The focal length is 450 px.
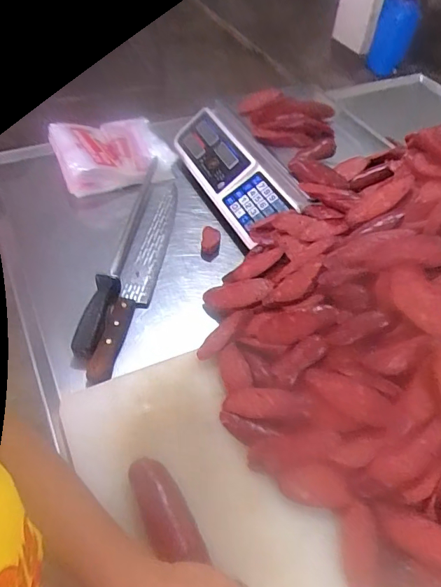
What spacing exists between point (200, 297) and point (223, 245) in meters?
0.117

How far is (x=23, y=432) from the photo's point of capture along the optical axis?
16.61 inches

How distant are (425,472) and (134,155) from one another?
2.219 ft

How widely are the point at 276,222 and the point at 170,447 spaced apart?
342 mm

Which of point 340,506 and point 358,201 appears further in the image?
point 358,201

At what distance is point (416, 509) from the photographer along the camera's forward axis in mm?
419

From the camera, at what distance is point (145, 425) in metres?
0.500

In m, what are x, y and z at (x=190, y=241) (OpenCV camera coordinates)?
(-0.048, -0.083, 0.724)

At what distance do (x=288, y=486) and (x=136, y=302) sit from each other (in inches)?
12.29

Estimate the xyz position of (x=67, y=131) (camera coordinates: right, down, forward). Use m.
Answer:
(-0.259, -0.275, 0.768)

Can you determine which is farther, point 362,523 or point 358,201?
point 358,201

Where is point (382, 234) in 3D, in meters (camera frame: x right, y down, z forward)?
(0.197, -0.072, 0.551)

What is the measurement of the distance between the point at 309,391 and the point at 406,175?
322mm

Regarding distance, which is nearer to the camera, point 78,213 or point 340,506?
point 340,506

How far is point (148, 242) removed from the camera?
710mm

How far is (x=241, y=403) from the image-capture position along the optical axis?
1.682 feet

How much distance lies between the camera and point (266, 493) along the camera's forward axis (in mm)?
463

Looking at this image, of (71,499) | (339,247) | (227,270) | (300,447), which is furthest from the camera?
(227,270)

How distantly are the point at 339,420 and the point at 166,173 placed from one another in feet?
1.741

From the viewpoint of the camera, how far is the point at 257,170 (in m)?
0.720

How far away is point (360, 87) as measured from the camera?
107.1 centimetres

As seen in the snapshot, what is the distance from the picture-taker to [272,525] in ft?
1.462

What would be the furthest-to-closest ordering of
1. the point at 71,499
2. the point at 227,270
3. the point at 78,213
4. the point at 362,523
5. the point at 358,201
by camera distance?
1. the point at 78,213
2. the point at 227,270
3. the point at 358,201
4. the point at 362,523
5. the point at 71,499
